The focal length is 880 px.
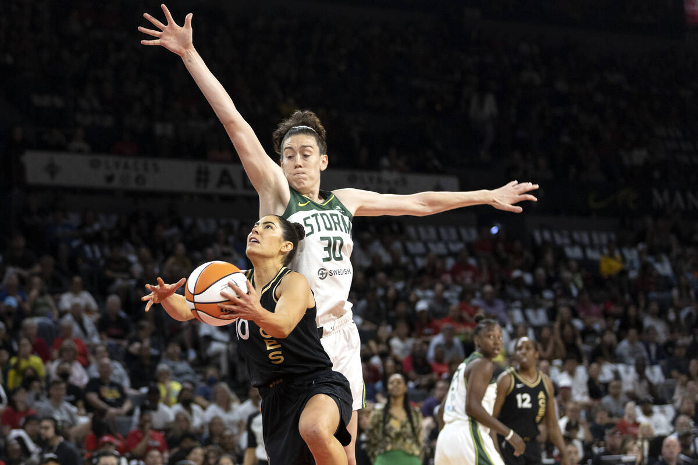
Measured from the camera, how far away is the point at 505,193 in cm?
578

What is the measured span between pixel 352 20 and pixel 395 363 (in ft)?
46.1

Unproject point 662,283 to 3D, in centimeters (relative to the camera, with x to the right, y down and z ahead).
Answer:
(699, 113, 1966)

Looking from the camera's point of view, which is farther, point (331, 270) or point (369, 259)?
point (369, 259)

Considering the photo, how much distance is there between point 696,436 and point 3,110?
14.0 m

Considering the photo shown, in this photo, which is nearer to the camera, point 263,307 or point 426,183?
point 263,307

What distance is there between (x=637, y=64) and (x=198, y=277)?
82.6ft

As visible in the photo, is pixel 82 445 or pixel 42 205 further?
pixel 42 205

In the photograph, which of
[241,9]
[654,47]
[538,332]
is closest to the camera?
[538,332]

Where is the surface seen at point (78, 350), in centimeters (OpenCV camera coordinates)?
(-375, 164, 1222)

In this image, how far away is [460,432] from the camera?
7.73 metres

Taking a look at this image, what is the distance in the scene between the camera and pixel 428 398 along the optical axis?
1256 centimetres

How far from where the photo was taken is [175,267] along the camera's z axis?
14.6 meters

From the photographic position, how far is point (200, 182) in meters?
17.8

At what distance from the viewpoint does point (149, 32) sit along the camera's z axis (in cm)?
514

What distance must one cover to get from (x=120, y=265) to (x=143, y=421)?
15.4 ft

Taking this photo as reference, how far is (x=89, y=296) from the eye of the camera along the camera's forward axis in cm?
1361

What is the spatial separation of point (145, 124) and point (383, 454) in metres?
10.3

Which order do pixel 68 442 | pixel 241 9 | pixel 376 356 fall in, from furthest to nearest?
pixel 241 9 → pixel 376 356 → pixel 68 442

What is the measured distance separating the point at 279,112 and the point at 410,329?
6982mm

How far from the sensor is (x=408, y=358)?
1398 centimetres

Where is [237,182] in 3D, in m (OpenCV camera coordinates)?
(-2.30, -1.04, 18.19)

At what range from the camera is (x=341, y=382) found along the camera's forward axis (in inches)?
188
